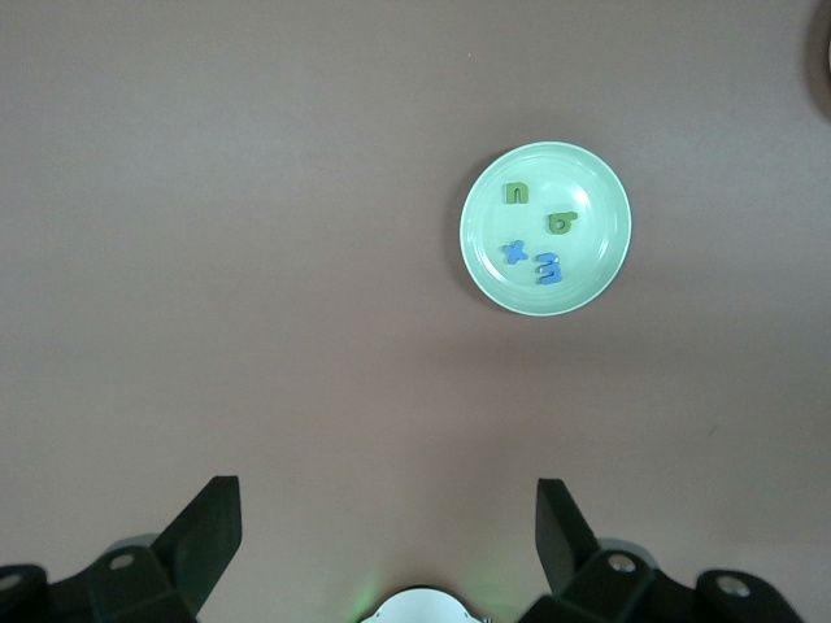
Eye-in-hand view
<question>Width of the green plate please. A rough figure will do.</question>
<answer>about 199 millimetres</answer>
<question>Depth reading at the green plate? A rough figure will do.</question>
<answer>about 600 millimetres</answer>
